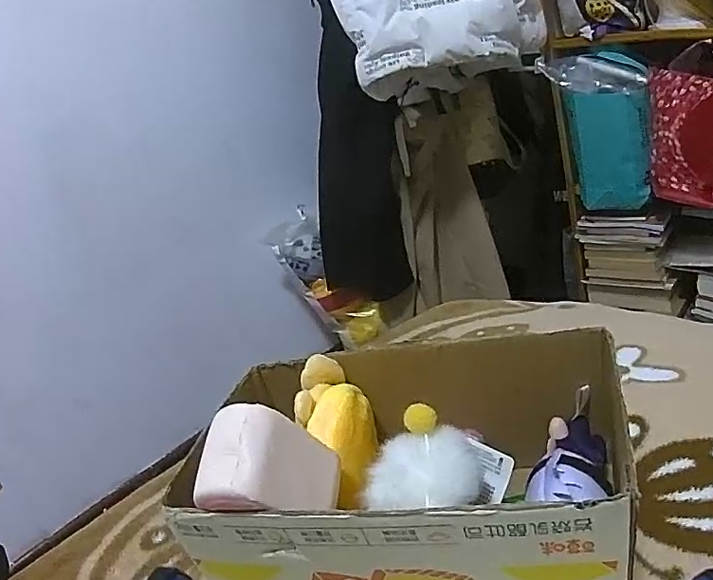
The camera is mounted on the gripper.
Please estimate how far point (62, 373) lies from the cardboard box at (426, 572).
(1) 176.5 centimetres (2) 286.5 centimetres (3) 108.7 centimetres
3
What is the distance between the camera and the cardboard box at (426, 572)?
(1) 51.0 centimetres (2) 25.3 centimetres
2
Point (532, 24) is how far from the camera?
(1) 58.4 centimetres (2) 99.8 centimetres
2
